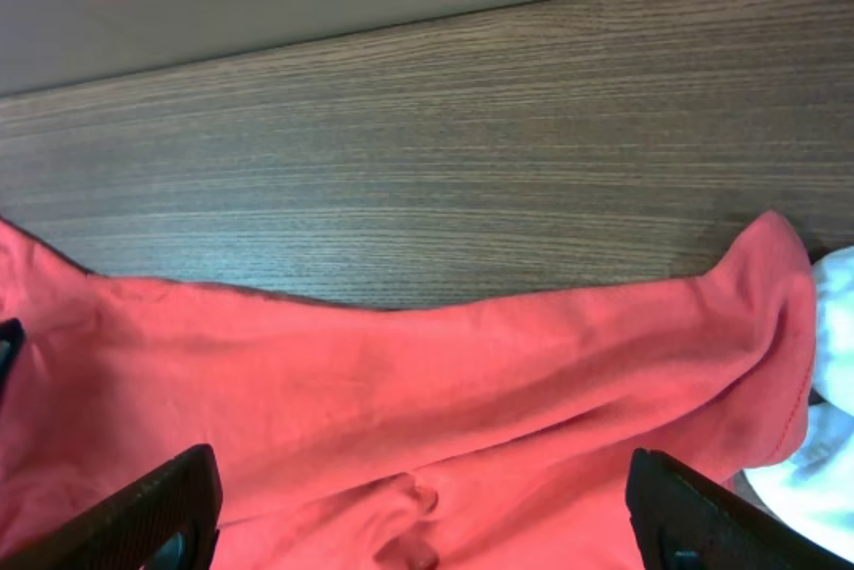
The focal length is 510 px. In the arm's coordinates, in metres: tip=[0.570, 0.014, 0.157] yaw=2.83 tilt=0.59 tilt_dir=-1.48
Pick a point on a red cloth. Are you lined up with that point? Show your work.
Red cloth: at (424, 434)
Spot straight below the gripper: (518, 391)
Gap right in the image: about -0.048 m
Gap up in the image: about -0.024 m
Image right, in the arm's axes = (cos(yaw), sin(yaw)) = (cos(2.83), sin(2.83)) = (-0.952, 0.307)
Image up, in the arm's axes = (-sin(yaw), cos(yaw)) = (-0.307, -0.952)
Move = gap right * image right + gap up * image up = -0.048 * (-0.952, 0.307) + (-0.024) * (-0.307, -0.952) = (0.053, 0.008) m
Target = tip + move = (0.570, 0.014) + (0.053, 0.008) = (0.623, 0.022) m
Distance to move = sqrt(0.053^2 + 0.008^2) = 0.054 m
Lined up (within 0.02 m)? 0.054 >= 0.02, so no
